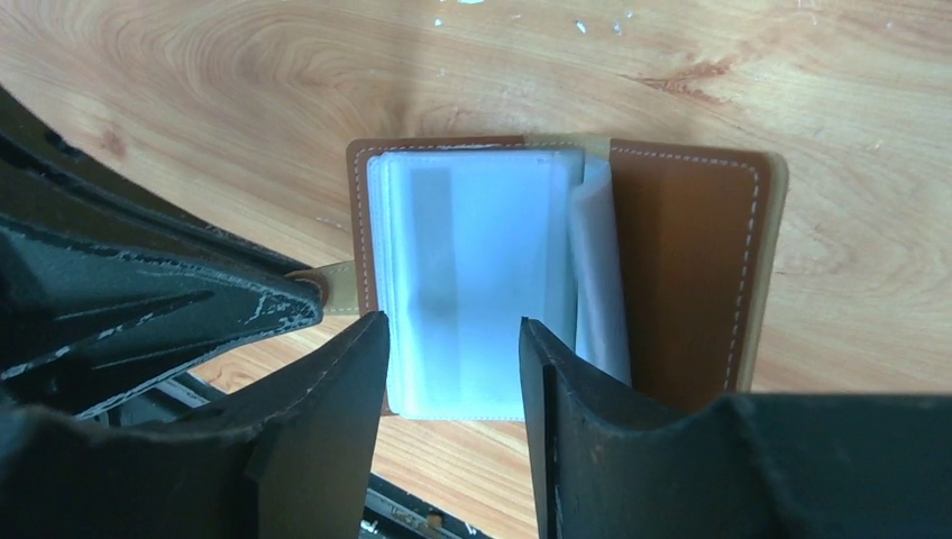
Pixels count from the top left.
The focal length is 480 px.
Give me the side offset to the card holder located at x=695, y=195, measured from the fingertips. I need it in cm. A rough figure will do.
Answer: Looks like 7cm to the right.
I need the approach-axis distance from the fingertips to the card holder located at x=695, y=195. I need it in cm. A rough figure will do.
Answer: 2cm more.
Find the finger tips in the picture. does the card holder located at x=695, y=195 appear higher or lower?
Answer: In the picture, the card holder located at x=695, y=195 appears higher than the finger tips.
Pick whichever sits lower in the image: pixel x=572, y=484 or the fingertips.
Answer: Pixel x=572, y=484 is lower in the image.
